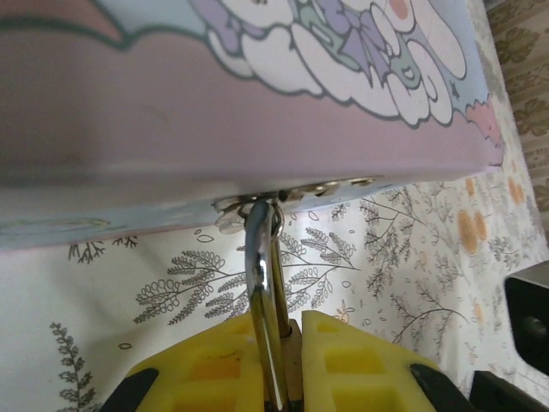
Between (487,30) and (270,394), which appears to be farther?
(487,30)

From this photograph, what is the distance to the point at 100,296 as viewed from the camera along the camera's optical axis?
8.8 centimetres

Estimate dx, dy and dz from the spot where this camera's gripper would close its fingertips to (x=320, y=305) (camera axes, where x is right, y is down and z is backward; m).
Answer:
(0.017, 0.008, -0.051)

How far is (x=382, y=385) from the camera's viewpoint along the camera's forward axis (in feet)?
0.19

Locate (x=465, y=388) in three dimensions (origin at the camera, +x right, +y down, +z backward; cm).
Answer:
(12.6, 12.2, -22.2)

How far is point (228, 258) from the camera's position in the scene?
0.12 metres

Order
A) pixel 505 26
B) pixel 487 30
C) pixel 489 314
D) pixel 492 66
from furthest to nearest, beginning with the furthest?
pixel 505 26
pixel 487 30
pixel 492 66
pixel 489 314

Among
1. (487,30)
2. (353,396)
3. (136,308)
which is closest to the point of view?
(353,396)

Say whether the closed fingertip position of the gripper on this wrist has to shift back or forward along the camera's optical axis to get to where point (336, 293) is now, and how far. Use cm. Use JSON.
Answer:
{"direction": "forward", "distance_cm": 6.0}

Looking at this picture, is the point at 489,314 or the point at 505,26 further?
the point at 505,26

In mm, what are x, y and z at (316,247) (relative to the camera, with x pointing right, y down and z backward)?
(17, 18, -151)

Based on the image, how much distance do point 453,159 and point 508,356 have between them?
30.3cm

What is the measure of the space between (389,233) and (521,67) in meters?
0.61

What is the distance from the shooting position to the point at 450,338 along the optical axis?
0.22m

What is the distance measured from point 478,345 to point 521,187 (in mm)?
331

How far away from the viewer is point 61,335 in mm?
81

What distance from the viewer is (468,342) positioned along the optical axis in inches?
9.52

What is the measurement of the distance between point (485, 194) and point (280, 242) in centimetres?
30.5

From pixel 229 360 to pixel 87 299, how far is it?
4.3cm

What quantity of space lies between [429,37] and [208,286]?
9.6 centimetres

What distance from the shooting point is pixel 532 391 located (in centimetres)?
31.4

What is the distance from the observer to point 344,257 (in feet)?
0.53

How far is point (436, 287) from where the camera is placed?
224 mm

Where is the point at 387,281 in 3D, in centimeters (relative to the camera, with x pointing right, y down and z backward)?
(6.1, 4.2, -18.5)

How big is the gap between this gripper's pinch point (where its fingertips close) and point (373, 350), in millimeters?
31

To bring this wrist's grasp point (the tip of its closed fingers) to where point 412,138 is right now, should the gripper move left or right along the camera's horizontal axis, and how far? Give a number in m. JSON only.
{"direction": "right", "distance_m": 0.026}

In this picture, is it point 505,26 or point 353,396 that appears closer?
point 353,396
